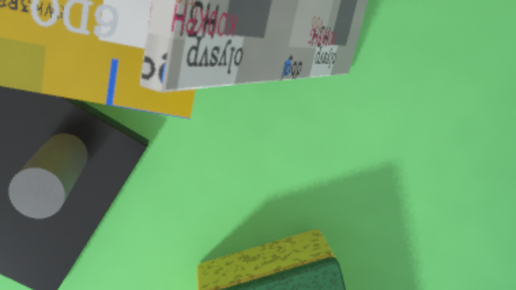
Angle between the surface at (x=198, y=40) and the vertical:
31 deg
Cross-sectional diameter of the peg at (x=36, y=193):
1.8 centimeters
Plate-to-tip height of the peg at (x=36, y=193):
4.6 centimeters
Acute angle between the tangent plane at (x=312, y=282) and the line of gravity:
90 deg
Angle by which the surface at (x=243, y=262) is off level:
90 deg
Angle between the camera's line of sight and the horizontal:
73 deg
